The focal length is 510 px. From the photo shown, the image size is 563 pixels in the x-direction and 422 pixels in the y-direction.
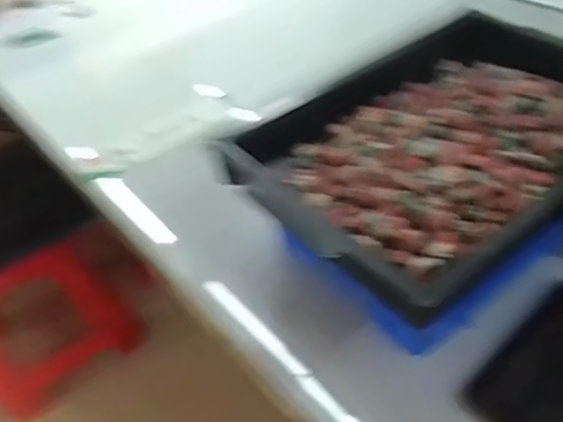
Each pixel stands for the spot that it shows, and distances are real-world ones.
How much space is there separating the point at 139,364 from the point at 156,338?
92 millimetres

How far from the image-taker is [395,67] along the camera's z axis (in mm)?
608

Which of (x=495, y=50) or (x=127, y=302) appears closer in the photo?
(x=495, y=50)

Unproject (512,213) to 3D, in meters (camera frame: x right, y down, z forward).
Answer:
(0.187, 0.002, 0.399)

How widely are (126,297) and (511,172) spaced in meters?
1.195

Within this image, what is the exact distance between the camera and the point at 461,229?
1.314ft

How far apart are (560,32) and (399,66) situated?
0.550 m

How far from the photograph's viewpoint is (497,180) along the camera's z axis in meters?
0.419

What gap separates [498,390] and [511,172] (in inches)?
9.89

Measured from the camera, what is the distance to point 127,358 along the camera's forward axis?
1460mm

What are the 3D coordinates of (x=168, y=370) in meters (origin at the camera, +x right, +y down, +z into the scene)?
(-0.321, 0.458, 1.473)

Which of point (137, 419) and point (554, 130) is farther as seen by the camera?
point (137, 419)

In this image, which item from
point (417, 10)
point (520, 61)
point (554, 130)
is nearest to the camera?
point (554, 130)

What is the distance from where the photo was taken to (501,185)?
0.415m

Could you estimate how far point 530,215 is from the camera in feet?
1.316

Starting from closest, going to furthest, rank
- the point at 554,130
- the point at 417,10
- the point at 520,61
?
the point at 554,130 → the point at 520,61 → the point at 417,10

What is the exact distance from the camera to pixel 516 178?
426 mm

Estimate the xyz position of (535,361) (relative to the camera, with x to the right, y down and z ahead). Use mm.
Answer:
(259, 153, 492)

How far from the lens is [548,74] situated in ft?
1.894

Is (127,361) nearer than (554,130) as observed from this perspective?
No

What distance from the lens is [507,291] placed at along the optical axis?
0.497 metres

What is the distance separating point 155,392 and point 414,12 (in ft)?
4.172

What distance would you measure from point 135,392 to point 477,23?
131.7cm
